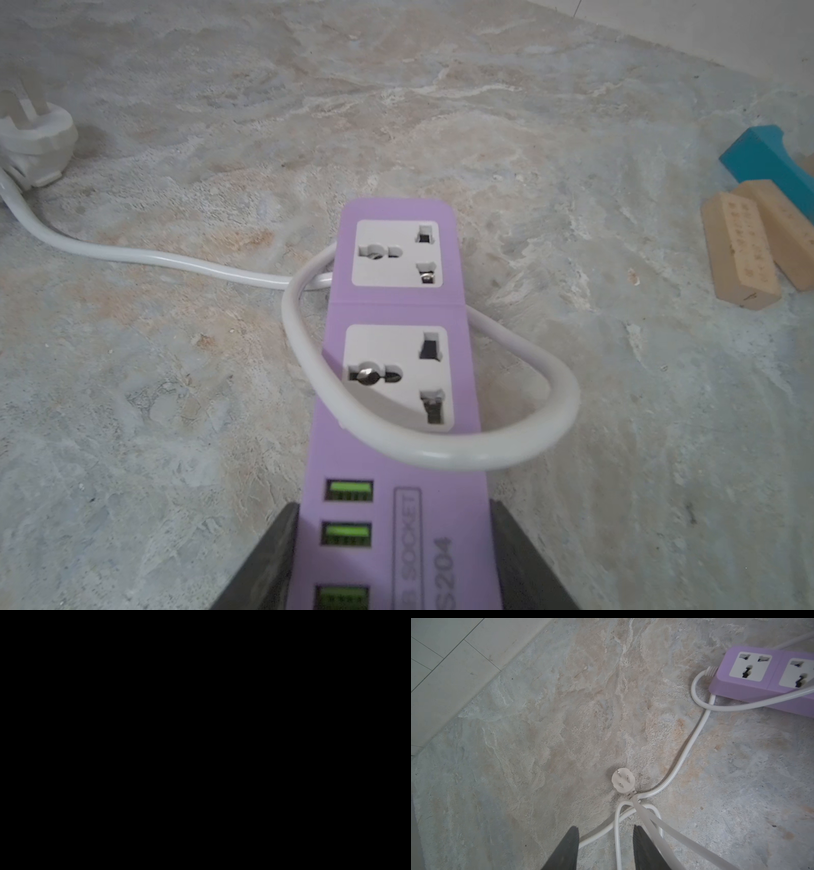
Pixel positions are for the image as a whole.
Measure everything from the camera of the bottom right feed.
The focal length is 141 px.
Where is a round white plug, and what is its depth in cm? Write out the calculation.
Pixel: (623, 780)
Edge pixels: (614, 772), (635, 792)
Span in pixels = sqrt((635 - 614)**2 + (792 - 772)**2) = 29 px
True span ~ 4.4 cm
Depth = focal length * true span / span in pixels = 141 * 4.4 / 29 = 21.4 cm
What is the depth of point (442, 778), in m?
0.323
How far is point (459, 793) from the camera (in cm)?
30.2
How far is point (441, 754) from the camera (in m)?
0.340
